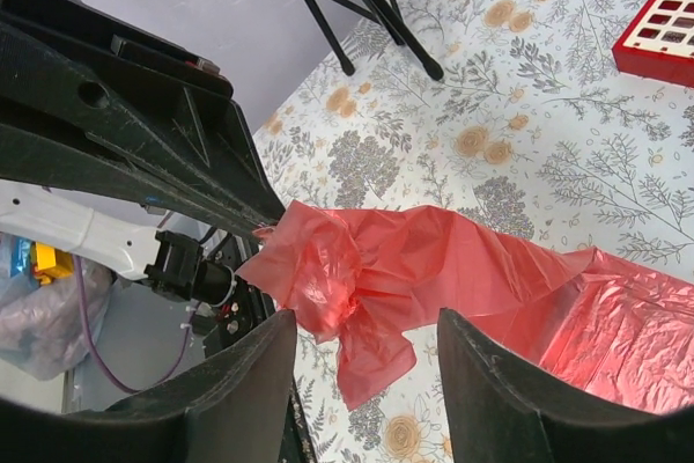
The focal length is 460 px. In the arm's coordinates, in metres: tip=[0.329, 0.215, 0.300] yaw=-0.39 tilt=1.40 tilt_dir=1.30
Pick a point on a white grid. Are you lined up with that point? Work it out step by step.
White grid: at (685, 38)
Where the gripper would land if lowered straight down: (366, 319)
Offset right in the picture ≈ 0.153 m
Offset up in the picture ≈ 0.286 m
Picture right, in the arm's axes = (cos(yaw), sin(yaw)) = (cos(-0.39), sin(-0.39)) = (0.925, -0.380)
Picture up, in the arm's axes = (-sin(yaw), cos(yaw)) = (0.380, 0.925)
Move = offset right · picture right + offset up · picture up = 0.153 · (0.925, -0.380) + 0.286 · (0.380, 0.925) = (0.250, 0.206) m
New position = tip + move = (0.329, 0.215) + (0.250, 0.206) = (0.579, 0.421) m
Length of the move = √(0.250² + 0.206²) = 0.324 m
Lined up (within 0.02 m)? 0.324 ≥ 0.02, so no
